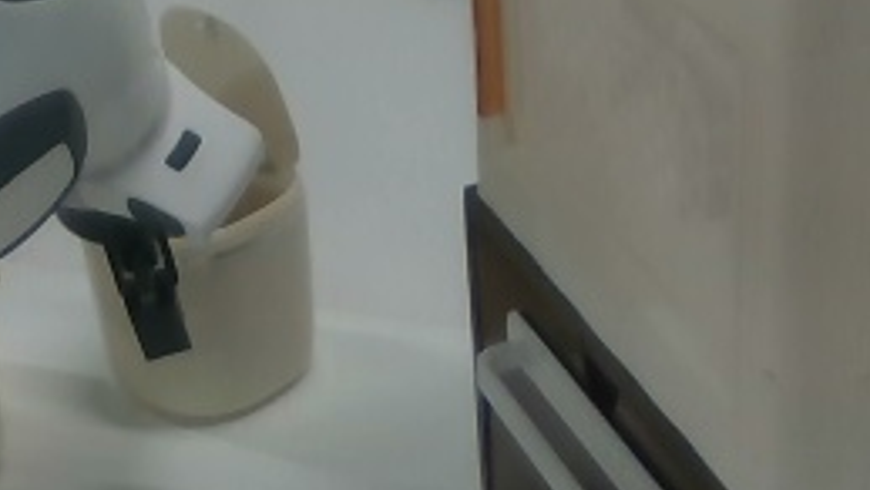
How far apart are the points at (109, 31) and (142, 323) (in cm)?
22.4
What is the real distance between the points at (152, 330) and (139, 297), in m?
0.026
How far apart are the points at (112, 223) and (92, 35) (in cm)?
17.1
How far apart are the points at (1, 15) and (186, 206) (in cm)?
15.9
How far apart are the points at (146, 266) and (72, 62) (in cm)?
20.6
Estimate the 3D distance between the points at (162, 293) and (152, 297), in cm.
0.6
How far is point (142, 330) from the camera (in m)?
1.099
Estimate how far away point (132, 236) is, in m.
1.071
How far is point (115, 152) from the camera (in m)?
0.985
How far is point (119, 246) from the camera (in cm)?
108.0
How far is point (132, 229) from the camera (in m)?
1.066
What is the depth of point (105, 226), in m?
1.059
